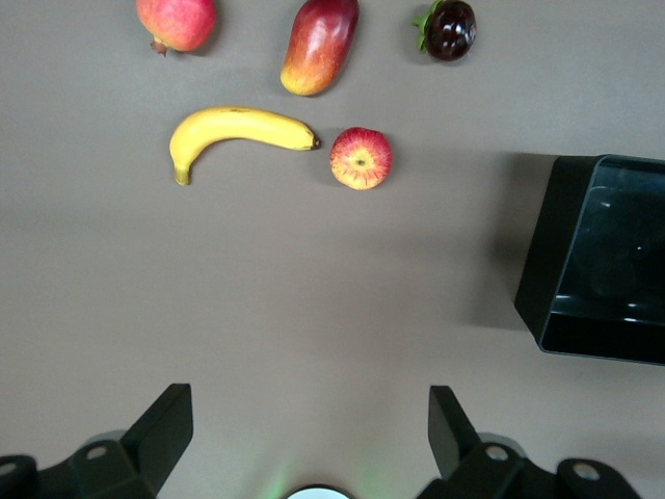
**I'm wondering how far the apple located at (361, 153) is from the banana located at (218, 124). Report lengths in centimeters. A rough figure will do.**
18 centimeters

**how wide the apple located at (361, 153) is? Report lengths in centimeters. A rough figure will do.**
7 centimeters

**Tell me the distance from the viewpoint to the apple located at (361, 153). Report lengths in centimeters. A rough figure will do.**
46 centimeters

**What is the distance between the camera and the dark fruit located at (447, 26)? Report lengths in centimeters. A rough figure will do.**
43 centimeters

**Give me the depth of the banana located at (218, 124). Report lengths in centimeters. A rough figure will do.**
48 centimeters

